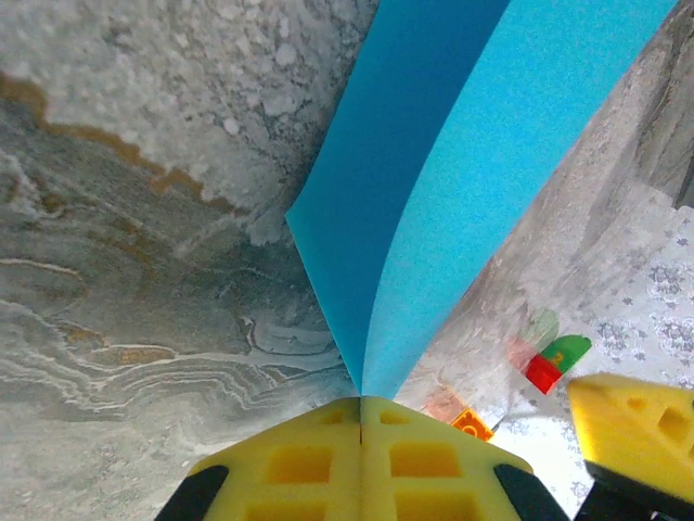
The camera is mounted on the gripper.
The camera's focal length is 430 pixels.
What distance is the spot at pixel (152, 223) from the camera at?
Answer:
Looks like 7 cm.
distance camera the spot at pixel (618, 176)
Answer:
Approximately 22 cm.
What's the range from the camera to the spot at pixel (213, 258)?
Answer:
8 cm.
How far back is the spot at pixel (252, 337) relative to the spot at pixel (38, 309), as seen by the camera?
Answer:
The gap is 4 cm.
